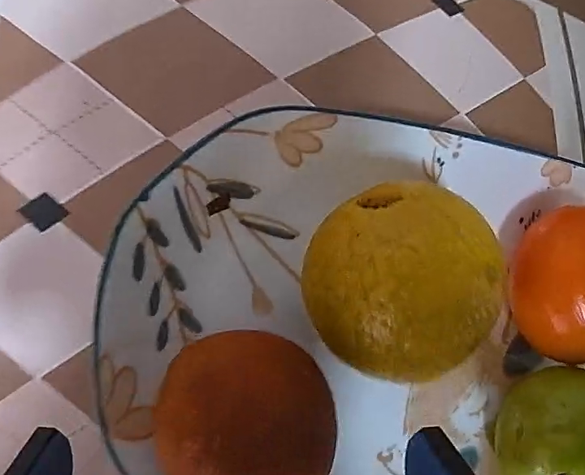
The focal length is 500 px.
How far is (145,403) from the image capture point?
143 mm

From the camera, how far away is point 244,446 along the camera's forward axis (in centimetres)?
11.2

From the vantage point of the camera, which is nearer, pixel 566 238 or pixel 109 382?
pixel 109 382

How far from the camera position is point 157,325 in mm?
151

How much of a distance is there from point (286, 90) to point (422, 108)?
0.060 m

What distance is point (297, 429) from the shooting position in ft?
0.385

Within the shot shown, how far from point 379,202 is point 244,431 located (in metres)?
0.069

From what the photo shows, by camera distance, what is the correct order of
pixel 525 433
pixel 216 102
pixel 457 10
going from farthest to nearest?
pixel 457 10, pixel 216 102, pixel 525 433

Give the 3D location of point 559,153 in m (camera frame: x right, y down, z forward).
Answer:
(0.135, -0.045, 0.224)

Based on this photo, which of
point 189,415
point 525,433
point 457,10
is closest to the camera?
point 189,415

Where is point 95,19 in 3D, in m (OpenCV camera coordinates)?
(-0.075, -0.089, 0.174)

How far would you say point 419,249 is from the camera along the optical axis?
123 mm

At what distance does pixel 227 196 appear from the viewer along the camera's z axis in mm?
163

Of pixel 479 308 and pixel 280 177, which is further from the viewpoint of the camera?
pixel 280 177

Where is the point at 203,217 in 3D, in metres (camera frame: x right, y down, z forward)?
(-0.029, -0.007, 0.160)

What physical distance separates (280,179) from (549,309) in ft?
0.352

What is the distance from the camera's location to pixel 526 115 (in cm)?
22.1

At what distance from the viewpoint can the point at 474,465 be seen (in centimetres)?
18.2

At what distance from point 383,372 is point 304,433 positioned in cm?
2.8

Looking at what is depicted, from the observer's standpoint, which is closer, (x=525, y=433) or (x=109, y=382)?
(x=109, y=382)

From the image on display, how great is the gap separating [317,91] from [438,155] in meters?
0.054

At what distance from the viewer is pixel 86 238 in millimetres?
164

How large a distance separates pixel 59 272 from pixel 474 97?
19.0 centimetres
